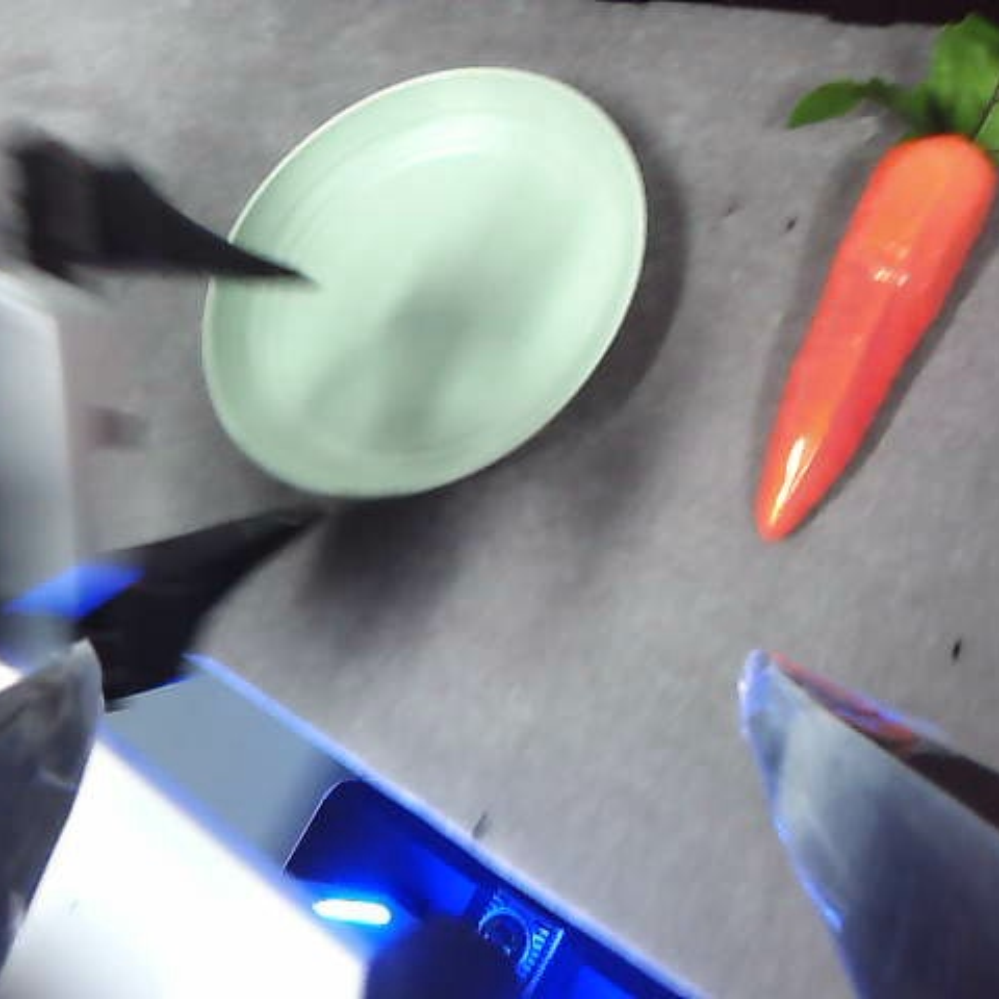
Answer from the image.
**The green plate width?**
204 millimeters

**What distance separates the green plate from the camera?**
420 millimeters

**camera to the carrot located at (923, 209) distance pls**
301 millimeters

